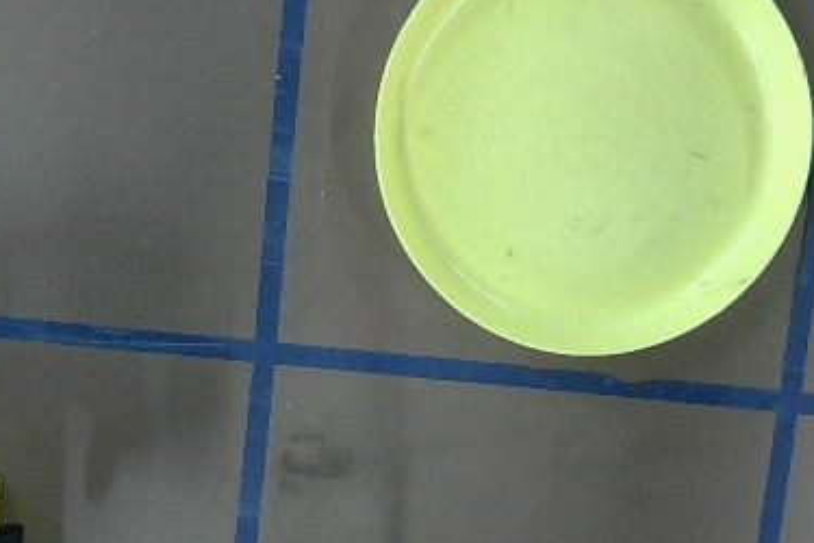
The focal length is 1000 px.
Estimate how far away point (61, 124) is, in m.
0.431
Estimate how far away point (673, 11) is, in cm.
42.9
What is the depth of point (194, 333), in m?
0.444
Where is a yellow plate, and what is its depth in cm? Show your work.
Position in the image: (595, 98)
Opposite edges: (376, 133), (810, 133)
Size in pixels = 810 - 376 = 434 px
Actual size ≈ 18.5 cm
Depth = focal length · actual size / size in pixels = 1000 · 18.5 / 434 = 42.6 cm
